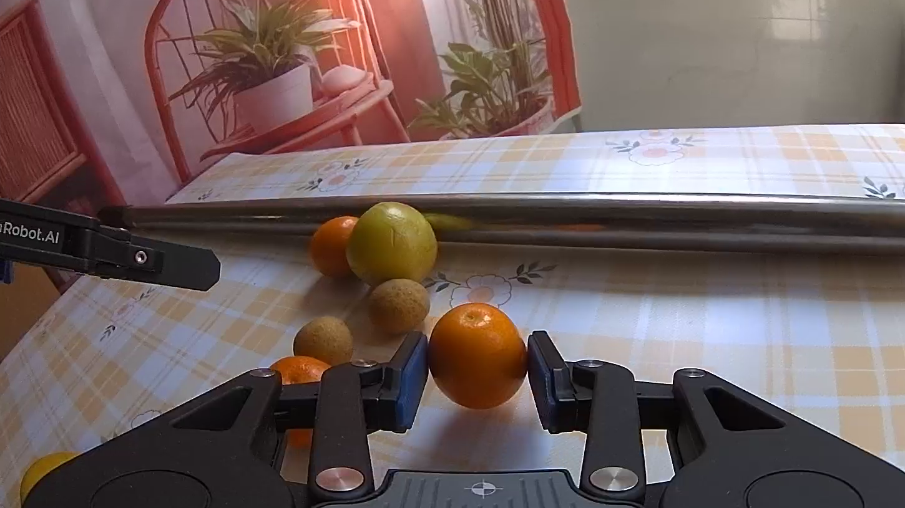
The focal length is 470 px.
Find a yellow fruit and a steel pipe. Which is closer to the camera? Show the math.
Yellow fruit: at (393, 244), depth: about 22.4 cm
Steel pipe: at (761, 224), depth: about 18.4 cm
Comparison: 18.4 < 22.4
Closer to the camera: steel pipe
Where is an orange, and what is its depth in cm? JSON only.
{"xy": [476, 348], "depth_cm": 13.2}
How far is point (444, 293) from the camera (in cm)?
23.8
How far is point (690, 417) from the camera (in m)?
0.071
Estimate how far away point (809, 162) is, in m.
0.246
